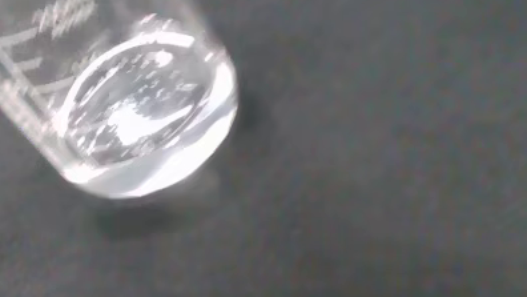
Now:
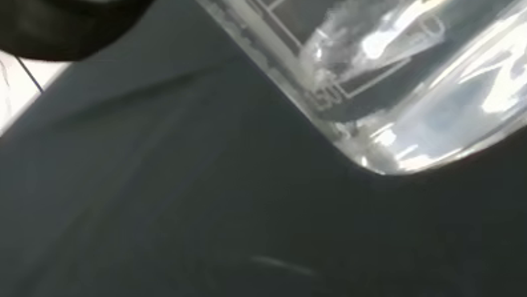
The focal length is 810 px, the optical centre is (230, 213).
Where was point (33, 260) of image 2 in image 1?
out of view
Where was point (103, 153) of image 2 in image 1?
out of view
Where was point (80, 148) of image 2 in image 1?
out of view
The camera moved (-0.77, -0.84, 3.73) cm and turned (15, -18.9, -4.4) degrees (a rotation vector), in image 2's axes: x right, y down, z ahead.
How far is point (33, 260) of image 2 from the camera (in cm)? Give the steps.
In image 1: out of view, so can't triangulate
Depth ≈ 47.2 cm
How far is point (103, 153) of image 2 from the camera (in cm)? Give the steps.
In image 1: out of view, so can't triangulate
Depth ≈ 54.9 cm
